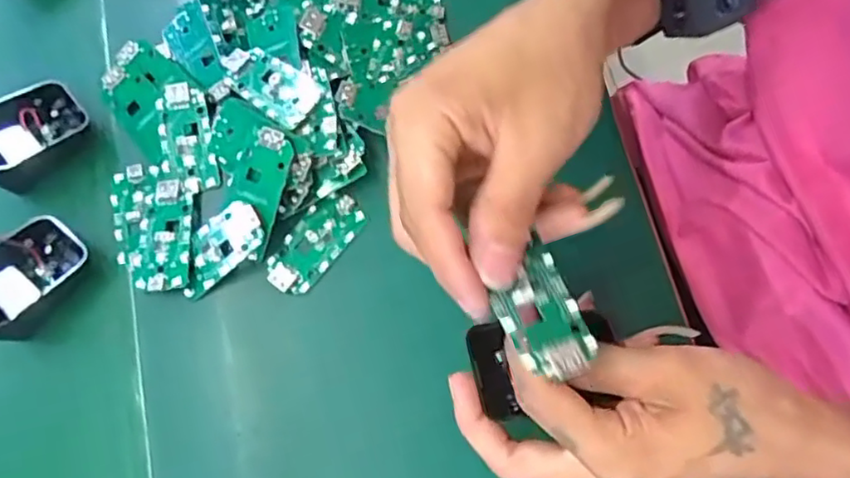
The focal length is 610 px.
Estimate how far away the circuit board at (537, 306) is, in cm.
22.6
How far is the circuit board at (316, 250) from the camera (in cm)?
34.7
